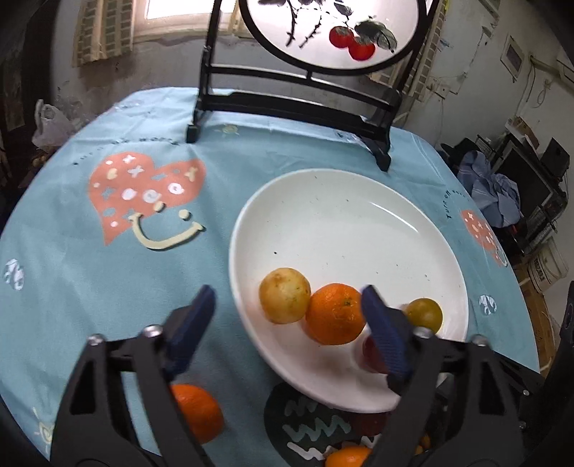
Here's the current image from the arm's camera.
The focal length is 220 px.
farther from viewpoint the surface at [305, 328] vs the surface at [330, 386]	the surface at [305, 328]
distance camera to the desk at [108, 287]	13.6 cm
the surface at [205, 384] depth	11.8 cm
